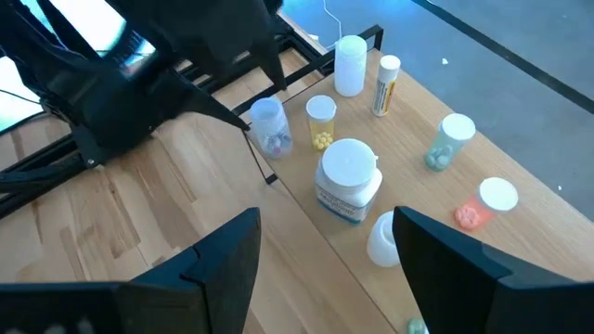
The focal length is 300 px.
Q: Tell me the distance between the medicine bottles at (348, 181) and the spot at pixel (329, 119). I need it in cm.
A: 7.8 cm
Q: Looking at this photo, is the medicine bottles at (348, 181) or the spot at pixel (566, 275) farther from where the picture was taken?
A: the spot at pixel (566, 275)
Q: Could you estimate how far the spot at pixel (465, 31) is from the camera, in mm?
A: 1765 mm
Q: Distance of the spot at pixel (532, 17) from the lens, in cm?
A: 176.6 cm
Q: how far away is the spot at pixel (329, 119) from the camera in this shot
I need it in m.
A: 0.270 m
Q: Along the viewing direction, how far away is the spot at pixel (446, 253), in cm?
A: 7.3 cm
